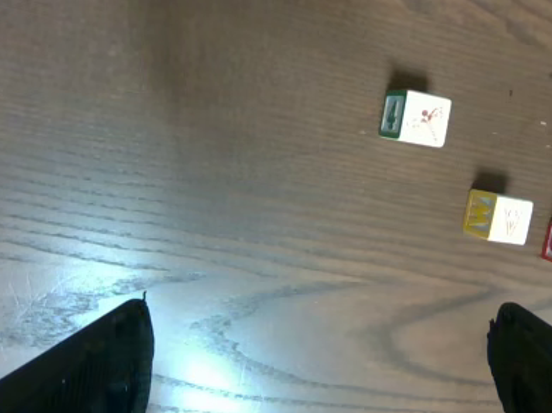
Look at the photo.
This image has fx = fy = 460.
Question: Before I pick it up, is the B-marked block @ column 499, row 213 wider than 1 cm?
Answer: yes

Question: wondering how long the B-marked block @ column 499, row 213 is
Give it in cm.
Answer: about 4.0 cm

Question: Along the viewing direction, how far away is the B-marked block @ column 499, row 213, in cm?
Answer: about 29.6 cm

